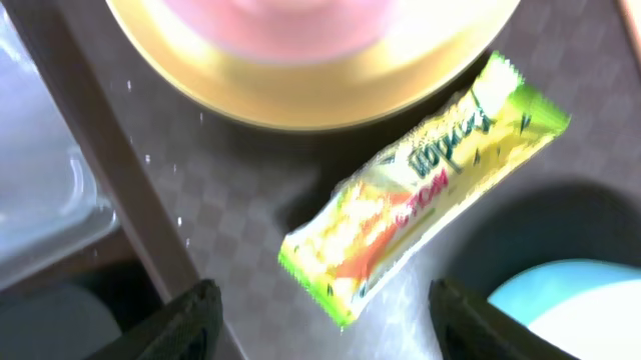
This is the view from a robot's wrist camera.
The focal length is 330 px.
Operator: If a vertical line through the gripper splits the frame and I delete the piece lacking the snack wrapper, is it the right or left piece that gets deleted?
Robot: left
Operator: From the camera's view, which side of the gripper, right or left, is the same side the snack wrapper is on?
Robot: right
